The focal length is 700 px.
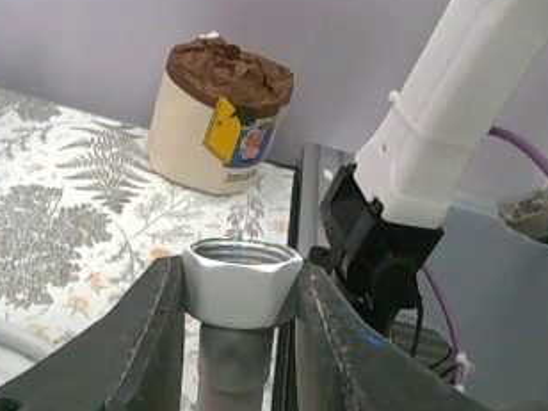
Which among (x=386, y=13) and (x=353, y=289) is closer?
(x=353, y=289)

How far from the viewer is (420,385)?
0.274ft

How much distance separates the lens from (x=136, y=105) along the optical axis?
2.615 ft

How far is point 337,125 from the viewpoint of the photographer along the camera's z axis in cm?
80.9

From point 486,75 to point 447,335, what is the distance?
28.2cm

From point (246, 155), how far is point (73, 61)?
0.794ft

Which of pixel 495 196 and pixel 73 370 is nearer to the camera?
pixel 73 370

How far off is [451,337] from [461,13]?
313mm

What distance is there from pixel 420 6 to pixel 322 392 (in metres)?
0.695

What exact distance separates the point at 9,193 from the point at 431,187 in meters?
0.371

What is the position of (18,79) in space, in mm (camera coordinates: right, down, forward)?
(-291, -144, 780)

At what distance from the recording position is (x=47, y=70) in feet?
2.538

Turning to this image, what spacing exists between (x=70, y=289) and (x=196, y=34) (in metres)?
0.330

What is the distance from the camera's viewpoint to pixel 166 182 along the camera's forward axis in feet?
2.284

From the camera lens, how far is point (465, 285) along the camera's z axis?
0.703m

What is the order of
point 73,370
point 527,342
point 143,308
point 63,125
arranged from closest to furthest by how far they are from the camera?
point 73,370, point 143,308, point 527,342, point 63,125

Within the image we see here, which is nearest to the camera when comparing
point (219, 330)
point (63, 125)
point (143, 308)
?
point (143, 308)

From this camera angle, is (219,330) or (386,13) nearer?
(219,330)

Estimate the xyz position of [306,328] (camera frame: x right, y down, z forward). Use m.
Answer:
(0.005, 0.020, 0.112)

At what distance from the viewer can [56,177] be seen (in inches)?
25.69

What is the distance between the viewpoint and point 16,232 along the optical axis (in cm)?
57.9

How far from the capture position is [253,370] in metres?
0.144

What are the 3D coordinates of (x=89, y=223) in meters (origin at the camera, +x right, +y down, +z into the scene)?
(-0.163, 0.016, 0.614)
